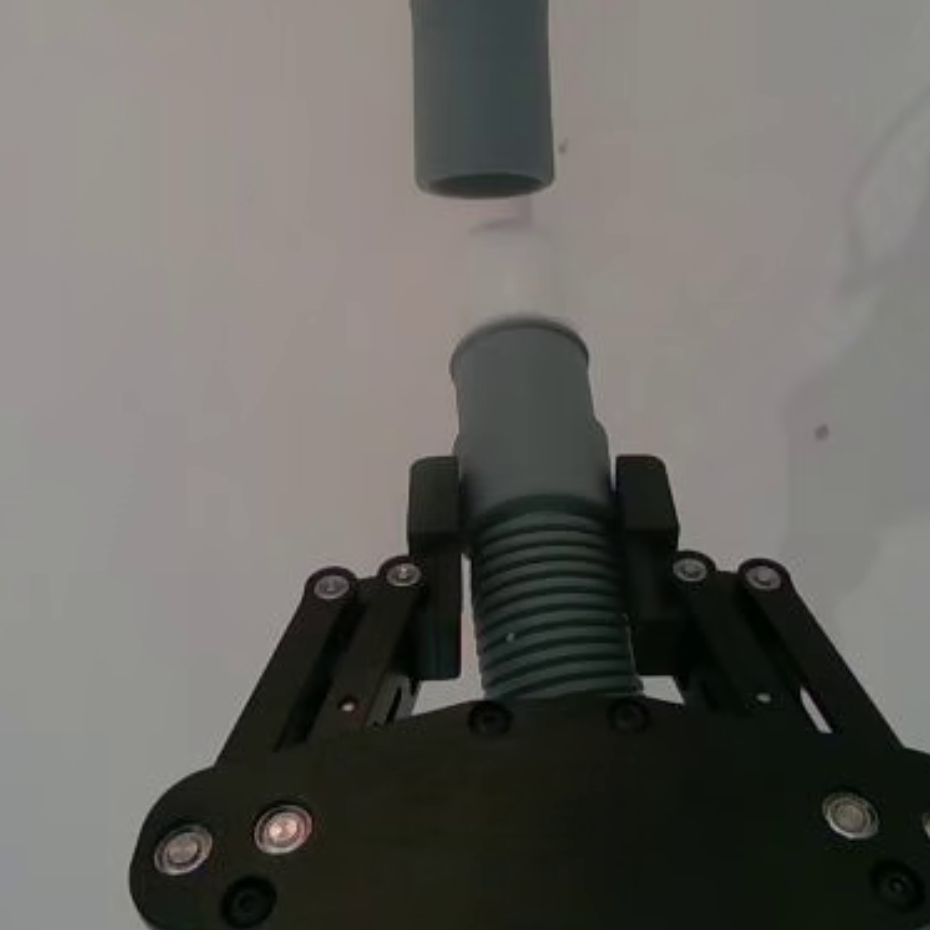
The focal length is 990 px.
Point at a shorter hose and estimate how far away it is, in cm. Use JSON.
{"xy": [547, 587], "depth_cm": 15.5}
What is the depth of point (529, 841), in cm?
10.9
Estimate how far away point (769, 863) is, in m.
0.103
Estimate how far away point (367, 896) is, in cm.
10.3
